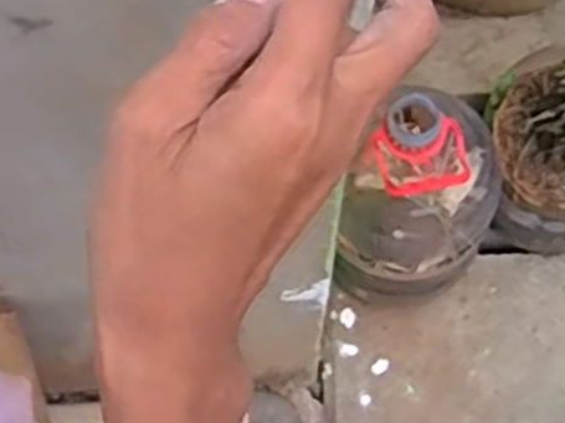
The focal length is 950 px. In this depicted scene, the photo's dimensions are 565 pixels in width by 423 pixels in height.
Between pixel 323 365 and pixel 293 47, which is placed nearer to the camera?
pixel 293 47

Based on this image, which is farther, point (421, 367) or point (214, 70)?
point (421, 367)

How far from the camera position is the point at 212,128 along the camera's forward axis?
0.840 feet

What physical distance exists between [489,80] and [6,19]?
40.68 inches

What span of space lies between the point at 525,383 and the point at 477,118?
397 mm

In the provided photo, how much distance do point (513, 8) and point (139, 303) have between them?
1233mm

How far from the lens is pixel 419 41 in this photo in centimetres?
27.9

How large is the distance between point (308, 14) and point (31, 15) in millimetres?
192

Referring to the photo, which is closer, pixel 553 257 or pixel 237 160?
pixel 237 160

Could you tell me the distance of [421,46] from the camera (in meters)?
0.280

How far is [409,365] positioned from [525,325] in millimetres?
180

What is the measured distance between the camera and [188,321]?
26.9 centimetres

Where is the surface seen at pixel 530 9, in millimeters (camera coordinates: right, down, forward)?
(368, -300, 1392)

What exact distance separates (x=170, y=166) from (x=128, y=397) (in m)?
0.067

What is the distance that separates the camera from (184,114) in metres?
0.260

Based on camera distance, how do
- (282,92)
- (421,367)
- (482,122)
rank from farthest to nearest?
(421,367), (482,122), (282,92)

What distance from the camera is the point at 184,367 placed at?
26.8cm

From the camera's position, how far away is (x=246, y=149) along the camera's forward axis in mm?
253

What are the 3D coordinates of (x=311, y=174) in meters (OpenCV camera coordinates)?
(0.008, -0.010, 0.265)

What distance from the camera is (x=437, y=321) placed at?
1.364m

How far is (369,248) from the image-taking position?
1.182m

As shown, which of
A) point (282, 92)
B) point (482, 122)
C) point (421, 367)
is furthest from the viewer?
point (421, 367)

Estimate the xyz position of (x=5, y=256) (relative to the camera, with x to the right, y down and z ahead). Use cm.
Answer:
(-20.1, 3.3, 70.6)
